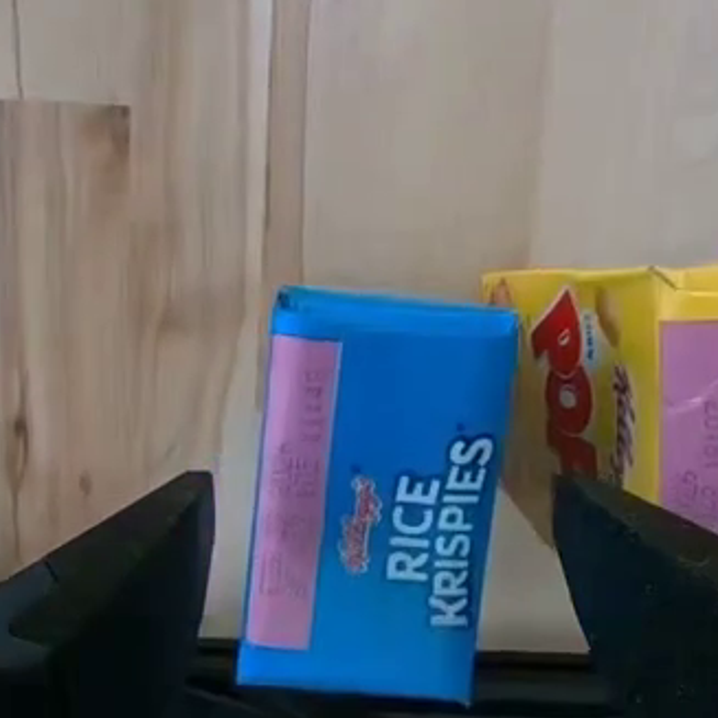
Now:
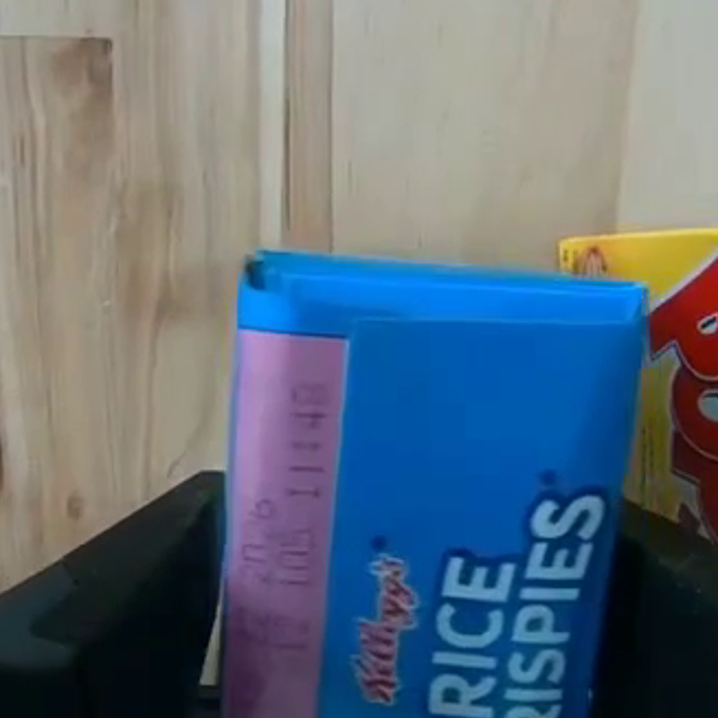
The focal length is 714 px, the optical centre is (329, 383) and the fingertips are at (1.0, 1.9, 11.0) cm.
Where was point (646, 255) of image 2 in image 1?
[530, 287]
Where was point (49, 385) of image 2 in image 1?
[69, 382]
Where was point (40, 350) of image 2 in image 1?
[63, 354]
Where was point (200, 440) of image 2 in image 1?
[192, 429]
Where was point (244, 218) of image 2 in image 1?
[233, 252]
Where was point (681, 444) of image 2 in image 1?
[551, 425]
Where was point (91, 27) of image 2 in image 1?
[114, 96]
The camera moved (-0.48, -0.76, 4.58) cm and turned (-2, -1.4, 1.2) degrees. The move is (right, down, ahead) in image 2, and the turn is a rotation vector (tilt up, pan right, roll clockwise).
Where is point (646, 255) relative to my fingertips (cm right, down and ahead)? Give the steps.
Match in image 1: (530, 287)
Lens distortion: small
With the camera's turn undone = (530, 287) rotated by (2, 1.4, -1.2) degrees = (548, 256)
Shift in x = 548 - 646 = -98 px
Pixels from centre = 548 - 329 = 219 px
Depth = (focal length * move right - pixels from centre * move ahead) / shift = (714 * (-0.48) - 219 * 4.58) / (-98) = (-342.72 - 1003.02) / (-98) = -1345.74 / (-98) = 13.7 cm
Right of the camera = (x - centre x) * depth / focal length = (646 - 329) * 13.7 / 714 = 6.1 cm
Down from the camera = (y - centre y) * depth / focal length = (255 - 383) * 13.7 / 714 = -2.5 cm
From the fingertips = (right, down, depth) - fingertips = (6.1, -2.5, 13.7) - (1.0, 1.9, 11.0) = (5.1, -4.4, 2.7) cm
Between the fingers? no
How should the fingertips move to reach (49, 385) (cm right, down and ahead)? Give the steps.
Match in image 1: (69, 382)
Lens distortion: small
With the camera's turn undone = (69, 382) rotated by (2, 1.4, -1.2) degrees = (88, 362)
Shift in x = 88 - 49 = 39 px
Pixels from centre = 88 - 329 = -241 px
Depth = (focal length * move right - pixels from centre * move ahead) / shift = (714 * (-0.48) - (-241) * 4.58) / 39 = (-342.72 - (-1103.78)) / 39 = 761.06 / 39 = 19.5 cm
Right of the camera = (x - centre x) * depth / focal length = (49 - 329) * 19.5 / 714 = -7.6 cm
Down from the camera = (y - centre y) * depth / focal length = (385 - 383) * 19.5 / 714 = 0.1 cm
From the fingertips = (right, down, depth) - fingertips = (-7.6, 0.1, 19.5) - (1.0, 1.9, 11.0) = (-8.6, -1.8, 8.5) cm
Between the fingers? no
